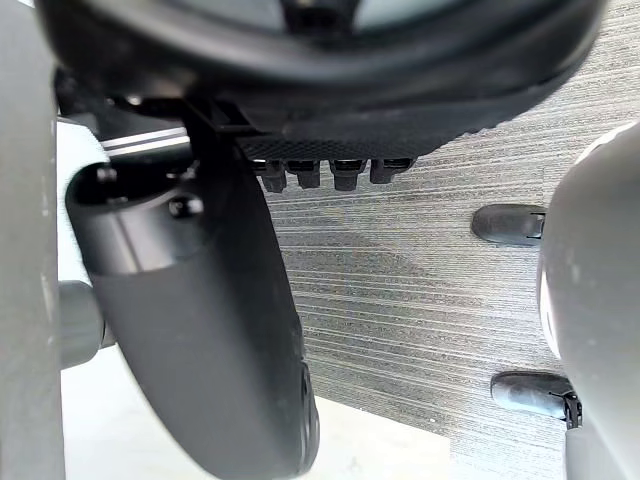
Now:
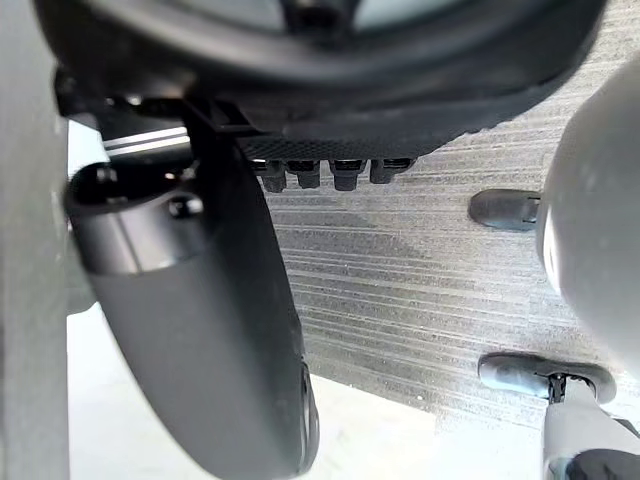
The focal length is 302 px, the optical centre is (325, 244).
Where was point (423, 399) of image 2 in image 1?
[436, 421]
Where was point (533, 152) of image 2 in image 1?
[533, 165]
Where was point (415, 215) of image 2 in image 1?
[417, 233]
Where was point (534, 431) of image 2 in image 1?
[552, 452]
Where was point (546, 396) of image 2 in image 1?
[562, 417]
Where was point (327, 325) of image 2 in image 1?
[334, 346]
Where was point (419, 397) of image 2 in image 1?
[432, 420]
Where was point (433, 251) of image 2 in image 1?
[438, 268]
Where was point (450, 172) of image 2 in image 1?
[450, 188]
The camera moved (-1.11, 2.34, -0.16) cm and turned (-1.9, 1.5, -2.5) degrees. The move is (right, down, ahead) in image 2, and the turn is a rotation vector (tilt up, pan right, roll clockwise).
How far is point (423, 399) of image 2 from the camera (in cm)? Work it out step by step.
Match in image 1: (436, 421)
Lens distortion: small
Without the rotation = (436, 421) rotated by (1.9, -1.5, 2.5) degrees = (418, 411)
Parallax in y = 411 - 399 = 12 px
Pixels from centre = 411 - 244 = 167 px
Depth = (focal length * move down - pixels from centre * move ahead) / parallax = (302 * 2.34 - 167 * (-0.16)) / 12 = (706.68 - (-26.72)) / 12 = 733.4 / 12 = 61.1 cm
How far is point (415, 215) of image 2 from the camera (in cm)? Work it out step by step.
Match in image 1: (417, 233)
Lens distortion: small
Without the rotation = (417, 233) rotated by (1.9, -1.5, 2.5) degrees = (409, 227)
Parallax in y = 227 - 215 = 12 px
Pixels from centre = 227 - 244 = -17 px
Depth = (focal length * move down - pixels from centre * move ahead) / parallax = (302 * 2.34 - (-17) * (-0.16)) / 12 = (706.68 - 2.72) / 12 = 703.96 / 12 = 58.7 cm
